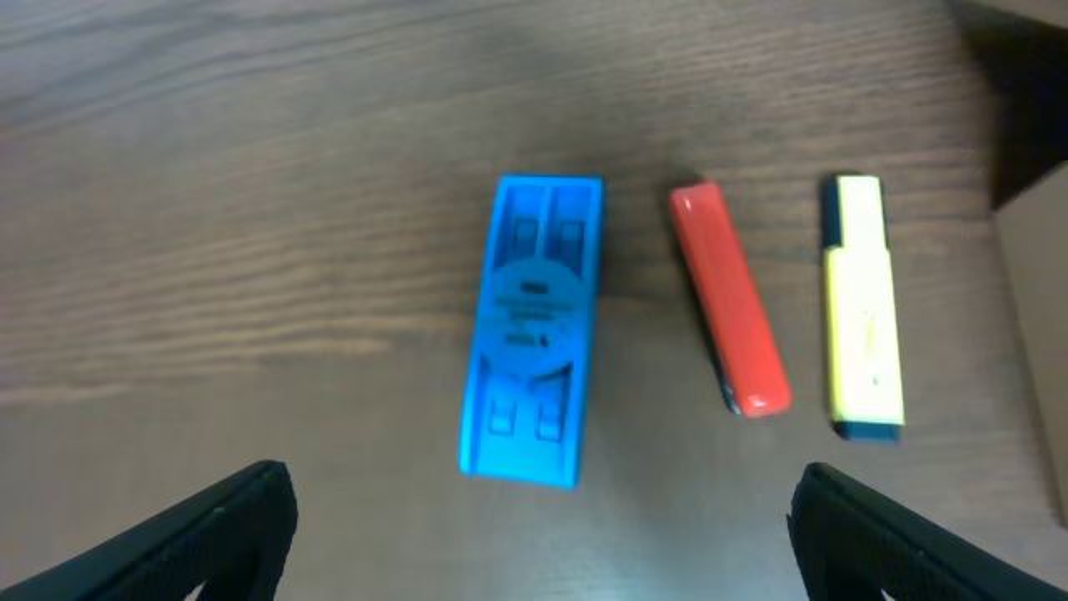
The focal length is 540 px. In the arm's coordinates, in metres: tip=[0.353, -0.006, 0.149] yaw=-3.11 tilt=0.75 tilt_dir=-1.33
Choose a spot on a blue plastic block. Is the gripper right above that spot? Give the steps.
Blue plastic block: at (534, 326)
Going straight down, the gripper lands at: (599, 470)
Offset right in the picture ≈ -0.026 m
Offset up in the picture ≈ 0.061 m
Picture right, in the arm's axes = (cos(yaw), sin(yaw)) = (cos(-3.11), sin(-3.11)) = (-1.000, -0.032)
Picture up, in the arm's axes = (-sin(yaw), cos(yaw)) = (0.032, -1.000)
Move = offset right * picture right + offset up * picture up = -0.026 * (-1.000, -0.032) + 0.061 * (0.032, -1.000) = (0.028, -0.060) m
New position = tip + move = (0.353, -0.006) + (0.028, -0.060) = (0.381, -0.066) m
Distance to move = sqrt(0.028^2 + (-0.060)^2) = 0.066 m
Lined up (within 0.02 m)? 0.066 >= 0.02, so no
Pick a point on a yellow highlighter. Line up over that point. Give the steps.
Yellow highlighter: at (863, 309)
Going straight down, the gripper lands at: (599, 470)
Offset right in the picture ≈ 0.113 m
Offset up in the picture ≈ 0.067 m
Picture right, in the arm's axes = (cos(yaw), sin(yaw)) = (cos(-3.11), sin(-3.11)) = (-1.000, -0.032)
Picture up, in the arm's axes = (-sin(yaw), cos(yaw)) = (0.032, -1.000)
Move = offset right * picture right + offset up * picture up = 0.113 * (-1.000, -0.032) + 0.067 * (0.032, -1.000) = (-0.111, -0.071) m
New position = tip + move = (0.353, -0.006) + (-0.111, -0.071) = (0.242, -0.077) m
Distance to move = sqrt((-0.111)^2 + (-0.071)^2) = 0.132 m
Lined up before the move (within 0.02 m)? 0.132 >= 0.02, so no
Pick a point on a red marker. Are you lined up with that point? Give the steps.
Red marker: at (731, 299)
Going straight down, the gripper lands at: (599, 470)
Offset right in the picture ≈ 0.056 m
Offset up in the picture ≈ 0.067 m
Picture right, in the arm's axes = (cos(yaw), sin(yaw)) = (cos(-3.11), sin(-3.11)) = (-1.000, -0.032)
Picture up, in the arm's axes = (-sin(yaw), cos(yaw)) = (0.032, -1.000)
Move = offset right * picture right + offset up * picture up = 0.056 * (-1.000, -0.032) + 0.067 * (0.032, -1.000) = (-0.054, -0.069) m
New position = tip + move = (0.353, -0.006) + (-0.054, -0.069) = (0.299, -0.075) m
Distance to move = sqrt((-0.054)^2 + (-0.069)^2) = 0.088 m
Lined up (within 0.02 m)? 0.088 >= 0.02, so no
